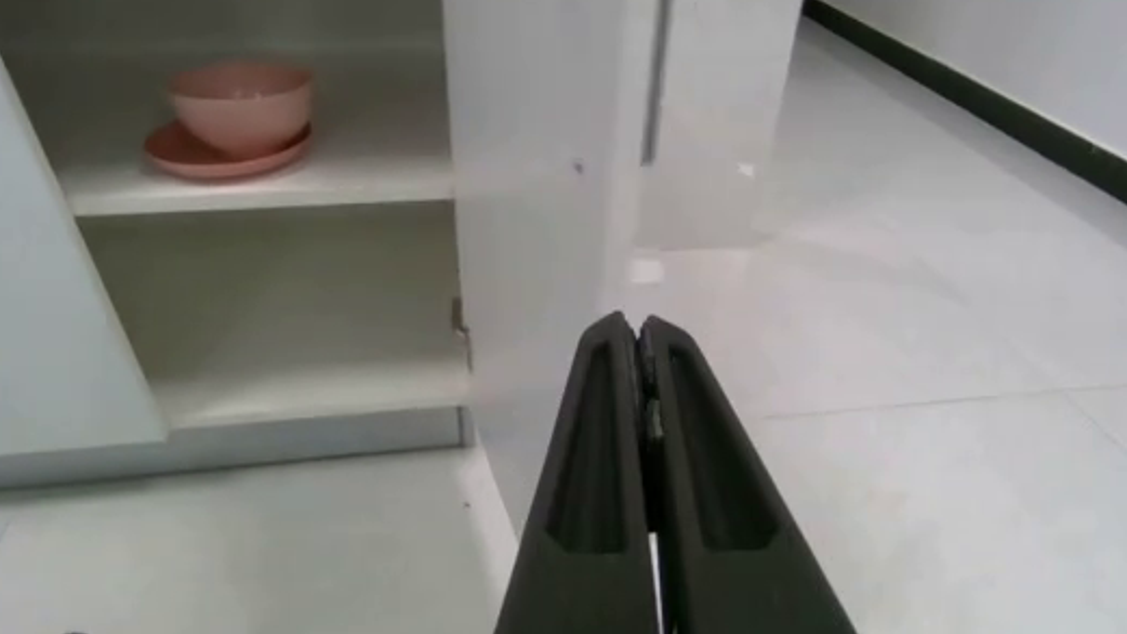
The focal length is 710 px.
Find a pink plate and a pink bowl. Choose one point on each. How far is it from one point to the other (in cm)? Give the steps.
Pink plate: pixel (174, 148), depth: about 72.3 cm
Pink bowl: pixel (241, 100), depth: about 67.4 cm
Gap across the image: about 9.8 cm
Depth gap = 72.3 - 67.4 = 4.9 cm
Straight-line distance = sqrt(gap across the image^2 + depth gap^2) = sqrt(9.8^2 + 4.9^2) = 11.0 cm
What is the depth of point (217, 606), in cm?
77.5
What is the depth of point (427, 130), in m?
0.81
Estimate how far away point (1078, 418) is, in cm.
105.8
